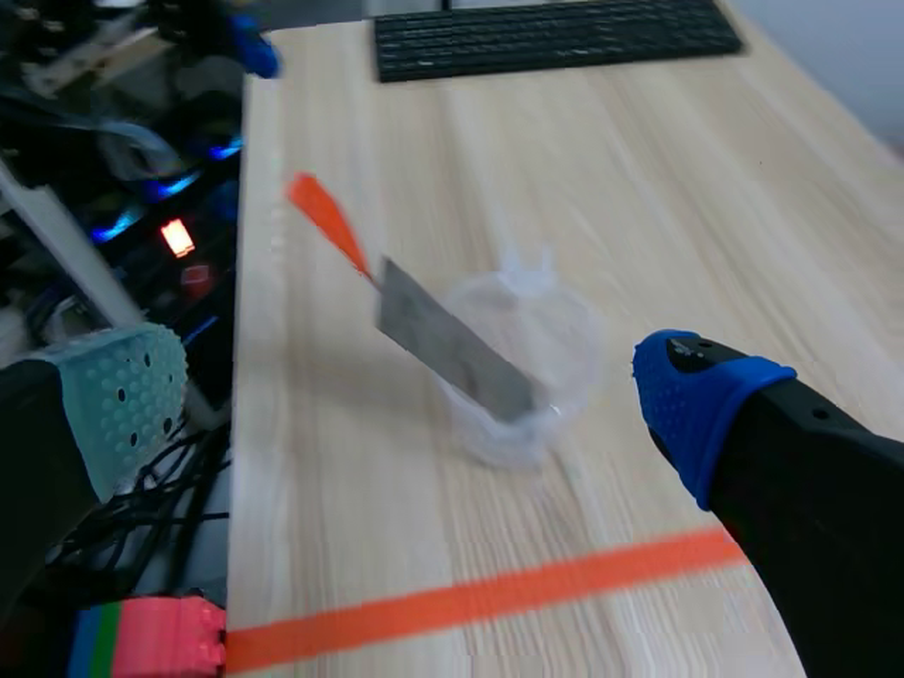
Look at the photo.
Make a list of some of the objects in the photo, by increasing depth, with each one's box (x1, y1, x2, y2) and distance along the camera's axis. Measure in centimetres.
- red plastic block: [112, 597, 226, 678]; 25.6 cm
- clear plastic container: [436, 250, 603, 468]; 40.3 cm
- black keyboard: [374, 0, 743, 82]; 61.2 cm

